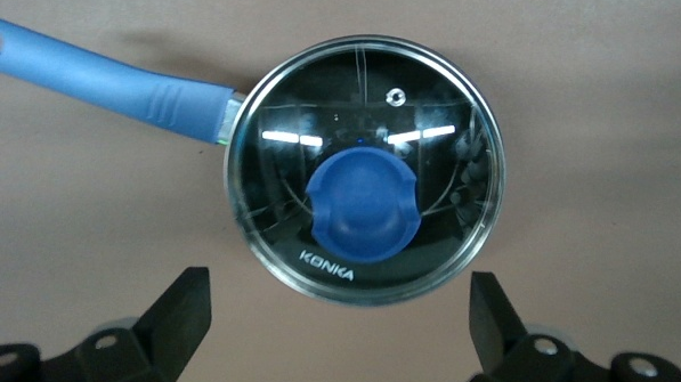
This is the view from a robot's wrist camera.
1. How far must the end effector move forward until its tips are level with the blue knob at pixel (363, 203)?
Around 0.070 m to go.
